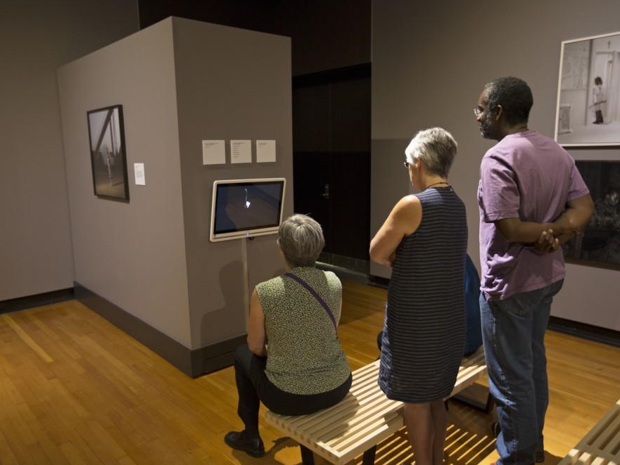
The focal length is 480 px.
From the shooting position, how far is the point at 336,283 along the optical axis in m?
2.11

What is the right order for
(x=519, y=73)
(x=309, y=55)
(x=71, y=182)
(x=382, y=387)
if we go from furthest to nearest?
(x=309, y=55) > (x=71, y=182) > (x=519, y=73) > (x=382, y=387)

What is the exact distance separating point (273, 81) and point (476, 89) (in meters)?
2.07

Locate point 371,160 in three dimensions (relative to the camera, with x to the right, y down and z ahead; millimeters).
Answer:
(723, -848, 5643)

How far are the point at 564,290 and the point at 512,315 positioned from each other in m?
2.62

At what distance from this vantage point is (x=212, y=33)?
3.23 meters

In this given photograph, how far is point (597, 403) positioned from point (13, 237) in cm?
534

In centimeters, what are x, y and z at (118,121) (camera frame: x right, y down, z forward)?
(-154, -89, 383)

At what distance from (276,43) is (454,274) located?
2.47 metres

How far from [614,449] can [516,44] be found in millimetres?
3424

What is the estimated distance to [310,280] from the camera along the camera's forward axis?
6.62ft

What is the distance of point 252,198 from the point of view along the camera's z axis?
3.47 m

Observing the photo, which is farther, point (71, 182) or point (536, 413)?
point (71, 182)

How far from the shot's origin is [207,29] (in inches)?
126

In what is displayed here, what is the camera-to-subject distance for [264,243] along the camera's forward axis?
3.70 m

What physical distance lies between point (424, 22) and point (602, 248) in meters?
2.75

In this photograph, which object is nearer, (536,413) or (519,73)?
(536,413)

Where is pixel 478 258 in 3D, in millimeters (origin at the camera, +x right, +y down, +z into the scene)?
(1661, 257, 4729)

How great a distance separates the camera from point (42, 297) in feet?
16.9

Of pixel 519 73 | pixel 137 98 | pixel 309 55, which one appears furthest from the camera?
pixel 309 55

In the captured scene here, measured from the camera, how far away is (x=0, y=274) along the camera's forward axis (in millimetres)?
4861

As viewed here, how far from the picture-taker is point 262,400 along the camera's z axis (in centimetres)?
214

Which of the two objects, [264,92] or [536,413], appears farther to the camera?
[264,92]
